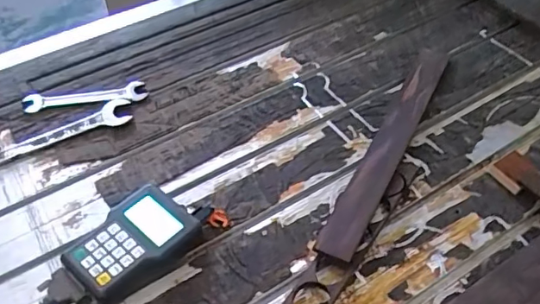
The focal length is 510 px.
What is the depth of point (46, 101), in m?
0.837
